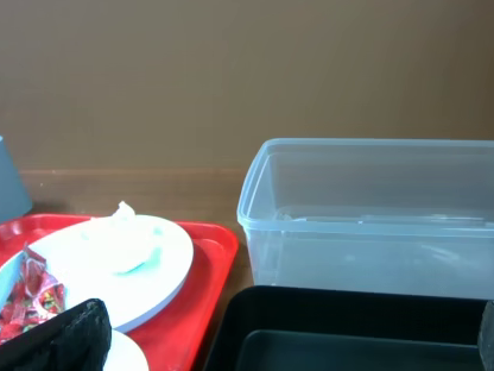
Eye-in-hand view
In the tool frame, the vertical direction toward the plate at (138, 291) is down.
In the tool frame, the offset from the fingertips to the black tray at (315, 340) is 1.6 cm right, 18.0 cm down and 15.9 cm forward.
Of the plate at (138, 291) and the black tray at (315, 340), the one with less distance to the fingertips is the black tray.
